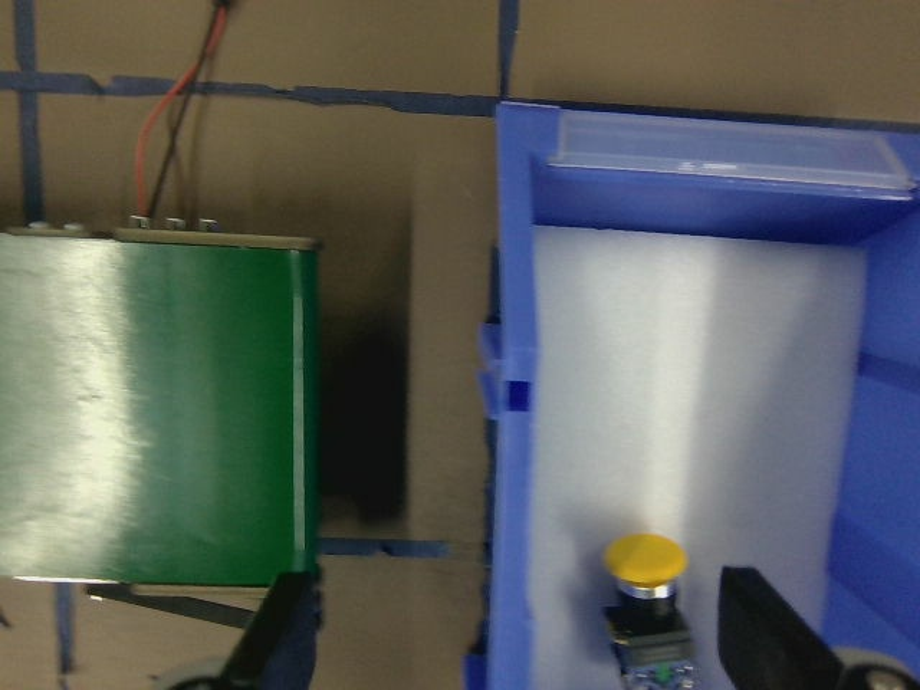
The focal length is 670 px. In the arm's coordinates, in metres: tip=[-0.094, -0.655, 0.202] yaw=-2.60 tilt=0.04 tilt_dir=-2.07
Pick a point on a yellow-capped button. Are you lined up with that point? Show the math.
Yellow-capped button: at (646, 604)
Where the gripper would land: (491, 498)
Error right in the image ≈ 0.079 m
Error up in the image ≈ -0.082 m
Image right, in the arm's axes = (cos(yaw), sin(yaw)) = (cos(-2.60), sin(-2.60)) = (-0.857, -0.516)
Image up, in the arm's axes = (-sin(yaw), cos(yaw)) = (0.516, -0.857)
Move = error right × image right + error up × image up = 0.079 × (-0.857, -0.516) + (-0.082) × (0.516, -0.857) = (-0.110, 0.030) m
New position = tip + move = (-0.094, -0.655) + (-0.110, 0.030) = (-0.204, -0.625) m
Length of the move = √((-0.110)² + 0.030²) = 0.114 m
Lined up (within 0.02 m)? 0.114 ≥ 0.02, so no
